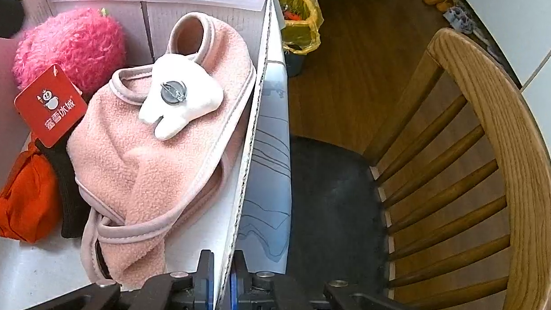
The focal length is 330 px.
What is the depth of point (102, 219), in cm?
19.6
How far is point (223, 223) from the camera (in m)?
0.236
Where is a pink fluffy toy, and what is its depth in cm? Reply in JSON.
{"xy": [83, 40], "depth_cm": 21.2}
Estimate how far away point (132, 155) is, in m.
0.217
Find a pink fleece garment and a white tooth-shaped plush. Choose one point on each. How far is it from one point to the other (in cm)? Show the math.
Pink fleece garment: pixel (145, 185), depth ≈ 19.3 cm
White tooth-shaped plush: pixel (205, 93), depth ≈ 21.7 cm
Difference across the image ≈ 7.0 cm
Depth difference = 21.7 − 19.3 = 2.4 cm
Distance = √(difference across the image² + depth difference²) = √(7.0² + 2.4²) = 7.4 cm
